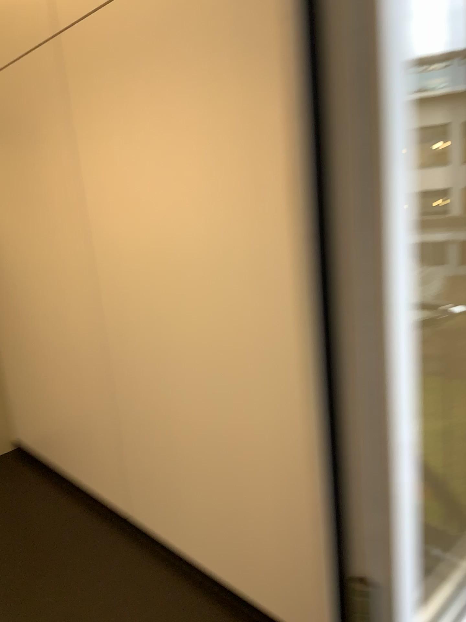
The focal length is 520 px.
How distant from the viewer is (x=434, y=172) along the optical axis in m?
1.03

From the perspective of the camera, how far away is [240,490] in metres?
1.77

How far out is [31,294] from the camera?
275 centimetres

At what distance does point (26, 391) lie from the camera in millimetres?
3129

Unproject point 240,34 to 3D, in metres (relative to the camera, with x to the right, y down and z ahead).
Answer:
(0.02, -0.70, 1.34)

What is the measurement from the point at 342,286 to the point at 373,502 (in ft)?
0.66

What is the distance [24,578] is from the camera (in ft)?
7.04

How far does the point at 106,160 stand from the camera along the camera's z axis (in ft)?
6.33

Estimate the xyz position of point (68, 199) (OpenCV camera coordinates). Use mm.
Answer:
(-702, -449, 2215)

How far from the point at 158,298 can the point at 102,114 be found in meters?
0.70

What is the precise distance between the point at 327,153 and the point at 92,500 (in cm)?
268

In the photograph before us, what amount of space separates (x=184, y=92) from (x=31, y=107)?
3.51 feet

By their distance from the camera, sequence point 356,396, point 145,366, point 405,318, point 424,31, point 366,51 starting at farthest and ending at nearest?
point 145,366 → point 424,31 → point 356,396 → point 405,318 → point 366,51

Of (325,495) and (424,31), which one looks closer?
(424,31)

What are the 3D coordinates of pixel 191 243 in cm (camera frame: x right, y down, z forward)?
(-13, -20, 168)

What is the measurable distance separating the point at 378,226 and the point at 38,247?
240 centimetres

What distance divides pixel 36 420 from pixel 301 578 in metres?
2.03

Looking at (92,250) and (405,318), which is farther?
(92,250)

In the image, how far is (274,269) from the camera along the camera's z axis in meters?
1.41

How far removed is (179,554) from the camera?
2150 millimetres

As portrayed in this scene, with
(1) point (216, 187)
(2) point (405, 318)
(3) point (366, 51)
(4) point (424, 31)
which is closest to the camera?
(3) point (366, 51)

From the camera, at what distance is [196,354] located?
179 cm

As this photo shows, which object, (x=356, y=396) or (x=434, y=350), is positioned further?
(x=434, y=350)
